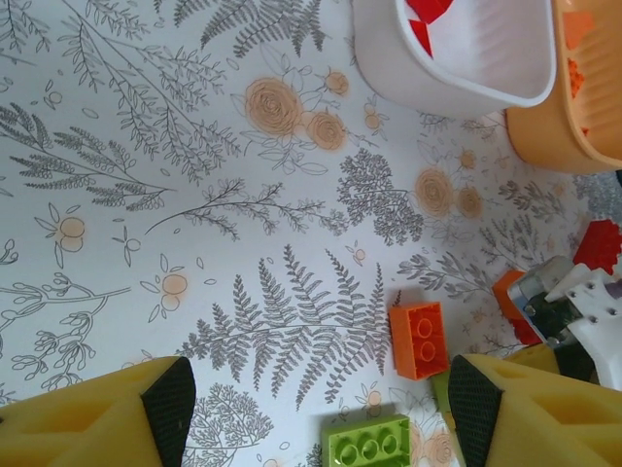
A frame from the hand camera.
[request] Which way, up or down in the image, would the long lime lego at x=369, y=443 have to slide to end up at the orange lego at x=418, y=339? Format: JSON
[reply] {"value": "up"}
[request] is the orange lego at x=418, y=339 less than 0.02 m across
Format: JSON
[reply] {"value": false}
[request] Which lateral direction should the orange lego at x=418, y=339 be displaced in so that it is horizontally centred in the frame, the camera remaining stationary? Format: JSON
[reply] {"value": "left"}
